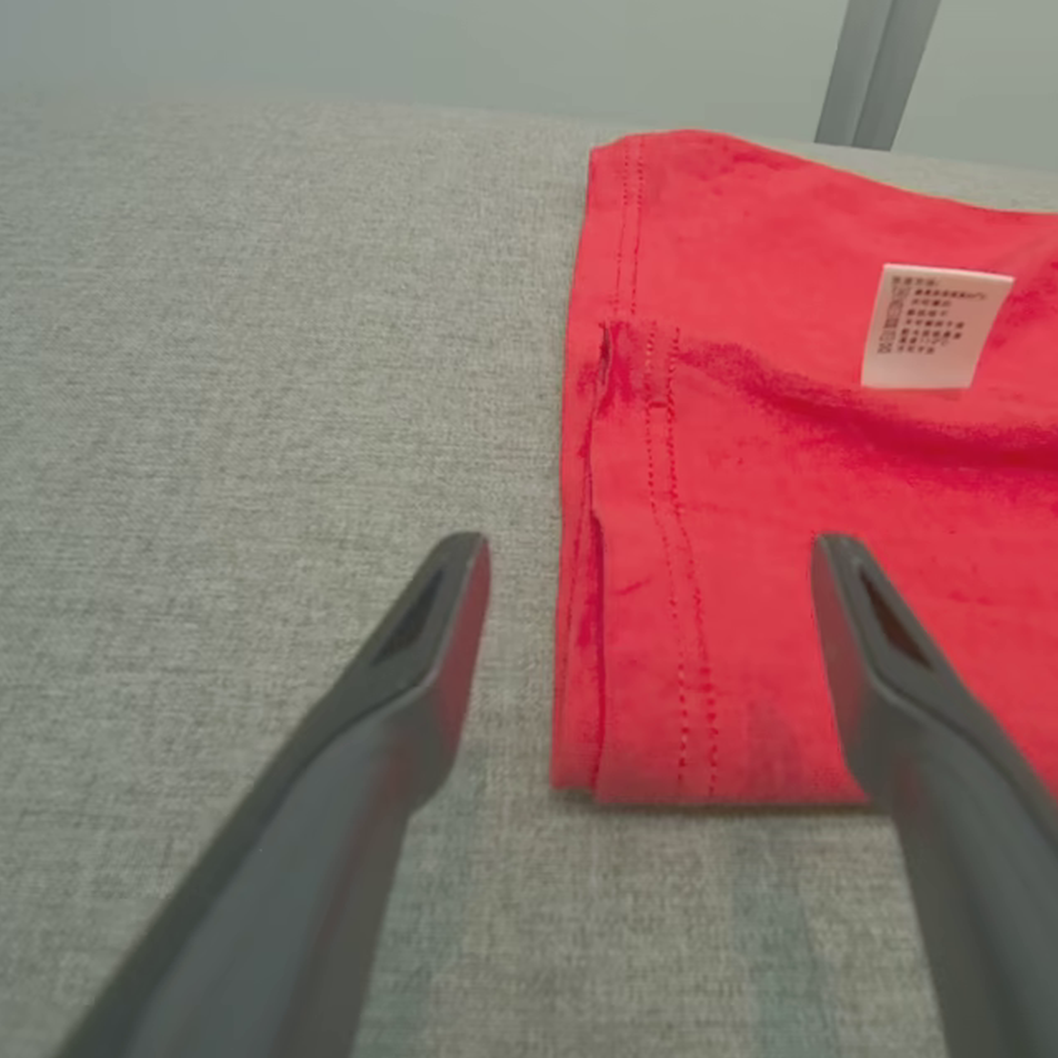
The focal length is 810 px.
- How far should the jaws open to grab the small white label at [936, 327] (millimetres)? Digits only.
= 26
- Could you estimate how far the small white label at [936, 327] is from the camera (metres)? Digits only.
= 0.176
